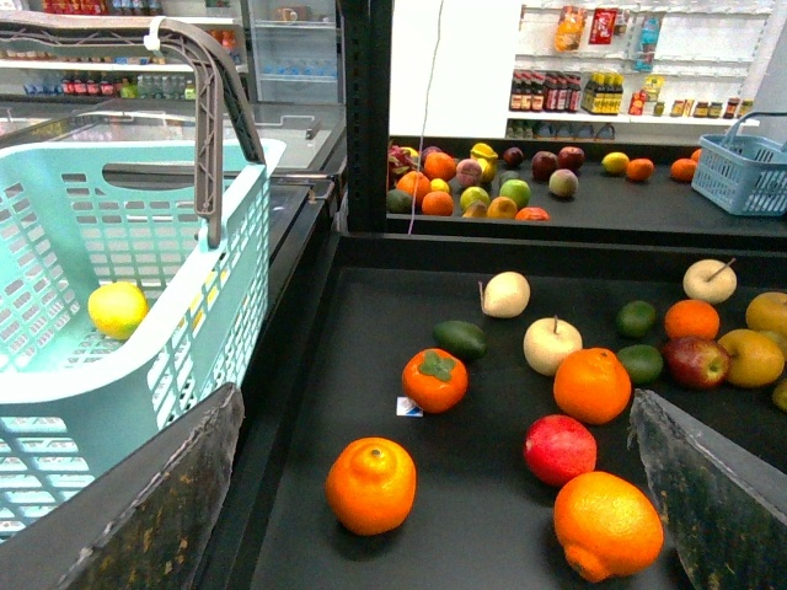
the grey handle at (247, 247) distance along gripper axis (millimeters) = 303
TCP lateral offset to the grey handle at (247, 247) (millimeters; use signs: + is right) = -131
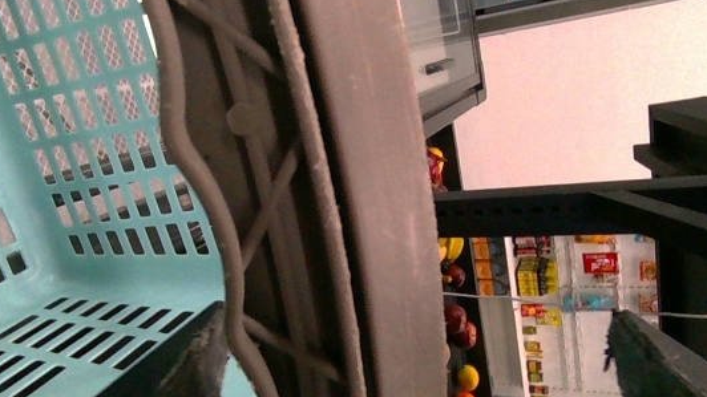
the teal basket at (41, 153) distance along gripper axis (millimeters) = 209
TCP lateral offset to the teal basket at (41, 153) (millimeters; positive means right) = -204
